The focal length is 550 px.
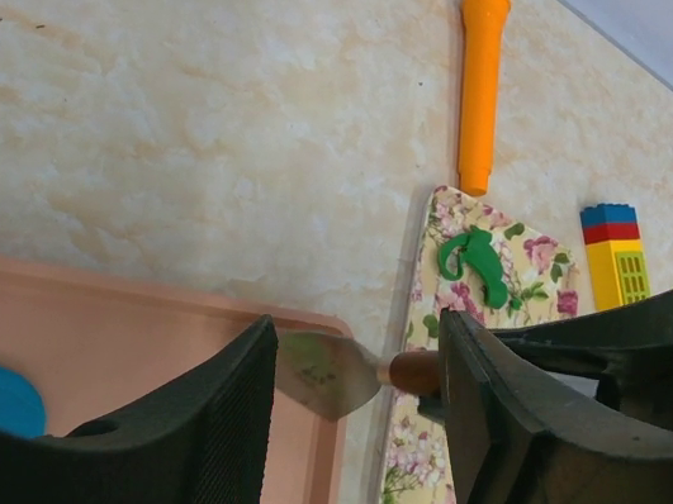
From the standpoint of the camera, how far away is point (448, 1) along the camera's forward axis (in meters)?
0.562

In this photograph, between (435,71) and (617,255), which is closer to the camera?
(435,71)

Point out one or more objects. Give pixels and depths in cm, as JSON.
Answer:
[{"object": "floral mat", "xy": [535, 253], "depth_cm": 56.1}, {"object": "dough", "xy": [475, 264], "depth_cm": 50.1}]

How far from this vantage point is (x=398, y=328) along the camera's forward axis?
18.02 inches

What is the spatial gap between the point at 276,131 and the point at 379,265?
0.137 meters

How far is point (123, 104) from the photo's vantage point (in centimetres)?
37.2

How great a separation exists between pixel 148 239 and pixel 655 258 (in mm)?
630

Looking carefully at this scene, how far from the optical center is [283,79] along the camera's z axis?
0.441m

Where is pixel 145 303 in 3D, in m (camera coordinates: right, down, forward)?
(-0.117, 0.032, 0.342)

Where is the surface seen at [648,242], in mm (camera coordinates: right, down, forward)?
(404, -12, 686)

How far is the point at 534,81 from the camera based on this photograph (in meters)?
0.617

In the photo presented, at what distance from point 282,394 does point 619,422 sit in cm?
32.1

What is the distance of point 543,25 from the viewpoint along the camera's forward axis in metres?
0.645

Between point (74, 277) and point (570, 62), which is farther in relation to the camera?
point (570, 62)

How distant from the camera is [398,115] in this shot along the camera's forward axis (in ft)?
1.637

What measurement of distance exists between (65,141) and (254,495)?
307 mm

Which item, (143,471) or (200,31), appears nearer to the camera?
(143,471)

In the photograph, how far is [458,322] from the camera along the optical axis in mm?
139
